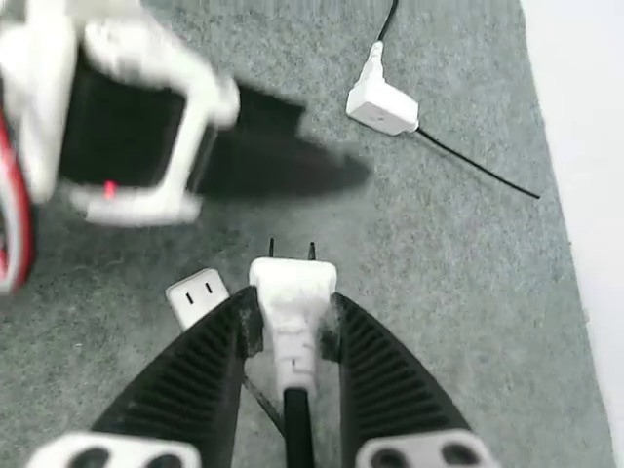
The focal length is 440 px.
Operator: How much more depth does the outlet socket at (198, 295) have than the white plug at (293, 282)?
Robot: 0.146 meters
Operator: Compare the depth of the surface at (509, 55) and the surface at (385, 406). Which is farther?
Robot: the surface at (509, 55)
Operator: what depth is the surface at (177, 403) at
Robot: 0.087 meters
